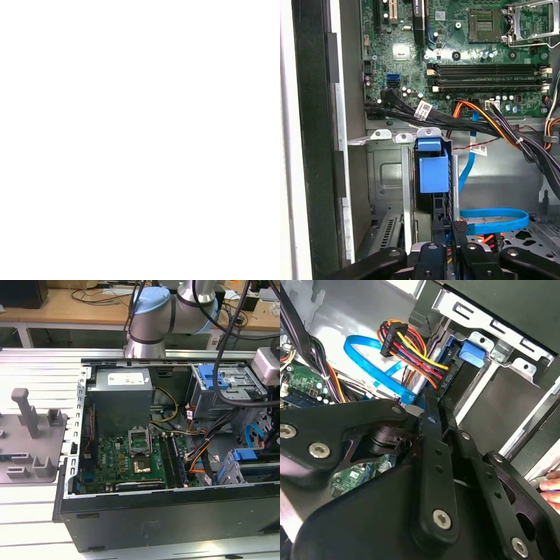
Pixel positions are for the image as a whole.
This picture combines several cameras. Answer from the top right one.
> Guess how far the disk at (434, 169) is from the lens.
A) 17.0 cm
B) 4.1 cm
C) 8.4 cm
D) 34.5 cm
A) 17.0 cm
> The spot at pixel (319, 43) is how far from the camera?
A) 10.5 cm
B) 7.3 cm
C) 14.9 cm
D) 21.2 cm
C) 14.9 cm
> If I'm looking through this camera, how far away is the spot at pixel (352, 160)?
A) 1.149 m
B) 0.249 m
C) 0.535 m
B) 0.249 m
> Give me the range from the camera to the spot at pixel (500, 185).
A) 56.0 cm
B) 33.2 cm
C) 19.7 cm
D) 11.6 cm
B) 33.2 cm
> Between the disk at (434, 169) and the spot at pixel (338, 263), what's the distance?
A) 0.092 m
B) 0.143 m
A) 0.092 m
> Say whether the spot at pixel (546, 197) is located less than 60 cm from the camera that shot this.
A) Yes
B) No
A) Yes
